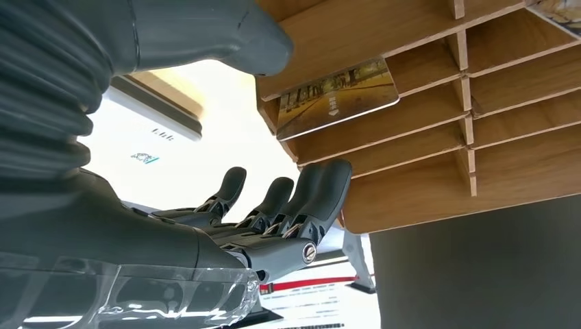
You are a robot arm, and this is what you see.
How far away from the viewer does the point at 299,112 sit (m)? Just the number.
0.133
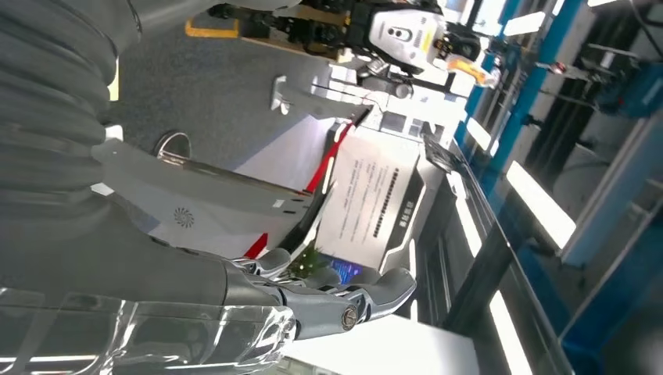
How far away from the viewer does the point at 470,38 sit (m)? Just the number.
1.641
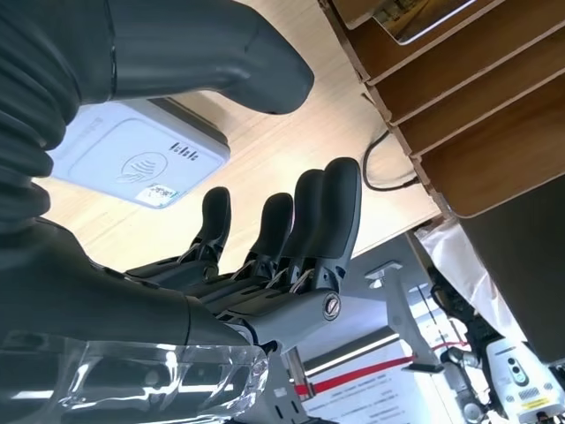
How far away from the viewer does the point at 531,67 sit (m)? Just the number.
0.176
